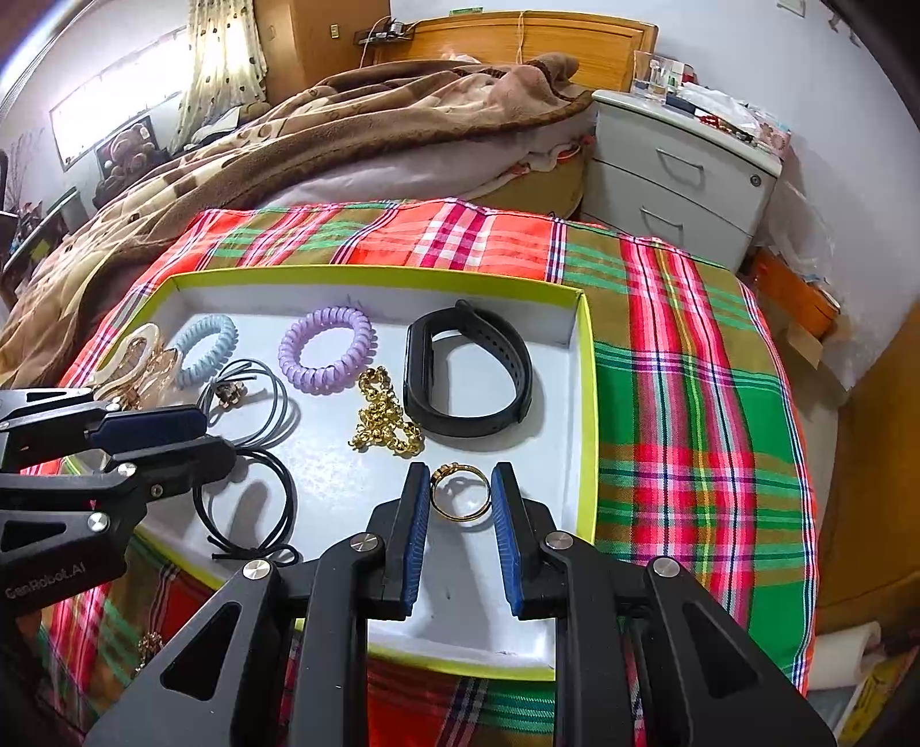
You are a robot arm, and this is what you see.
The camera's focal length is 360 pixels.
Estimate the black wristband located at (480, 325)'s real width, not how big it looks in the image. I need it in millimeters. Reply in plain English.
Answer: The true width of the black wristband located at (480, 325) is 52mm.
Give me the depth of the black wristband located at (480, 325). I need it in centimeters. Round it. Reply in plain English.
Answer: The camera is separated from the black wristband located at (480, 325) by 16cm.
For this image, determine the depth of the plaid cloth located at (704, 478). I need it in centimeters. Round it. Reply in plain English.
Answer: From where the picture was taken, the plaid cloth located at (704, 478) is about 12cm away.
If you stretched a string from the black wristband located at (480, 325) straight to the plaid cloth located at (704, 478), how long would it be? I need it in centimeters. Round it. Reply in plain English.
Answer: The straight-line distance between the black wristband located at (480, 325) and the plaid cloth located at (704, 478) is 12cm.
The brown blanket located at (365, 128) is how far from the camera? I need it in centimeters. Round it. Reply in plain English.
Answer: Seen from the camera, the brown blanket located at (365, 128) lies at a depth of 43cm.
